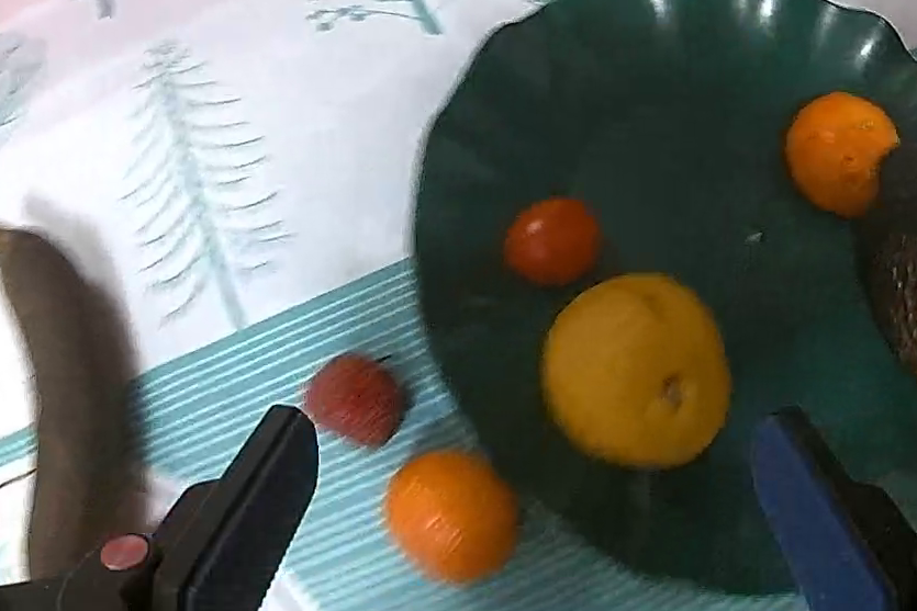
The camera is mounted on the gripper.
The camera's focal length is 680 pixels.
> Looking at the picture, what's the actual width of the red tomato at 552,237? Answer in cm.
around 2.9 centimeters
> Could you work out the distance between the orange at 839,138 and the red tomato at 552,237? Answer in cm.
around 10.7 centimeters
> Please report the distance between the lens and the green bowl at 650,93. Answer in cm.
around 25.5 centimeters
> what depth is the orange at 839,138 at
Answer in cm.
around 21.7 centimeters
